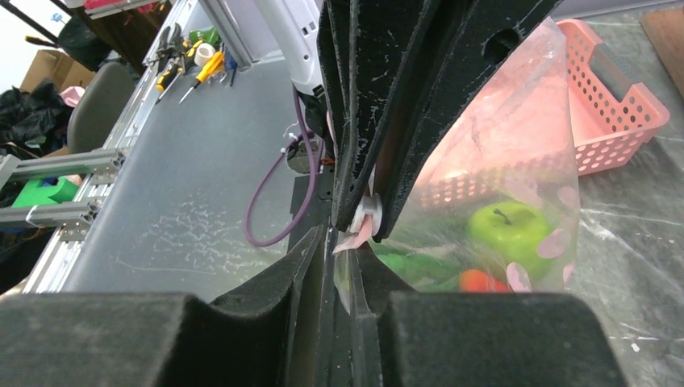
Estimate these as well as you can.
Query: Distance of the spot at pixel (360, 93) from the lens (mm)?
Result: 94 mm
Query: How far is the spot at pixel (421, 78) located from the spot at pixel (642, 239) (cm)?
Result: 43.1 cm
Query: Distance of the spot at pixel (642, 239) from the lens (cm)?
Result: 38.4 cm
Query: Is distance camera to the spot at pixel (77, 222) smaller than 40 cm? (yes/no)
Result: No
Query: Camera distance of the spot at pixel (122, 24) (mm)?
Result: 1229 mm
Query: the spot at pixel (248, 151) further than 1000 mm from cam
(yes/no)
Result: No
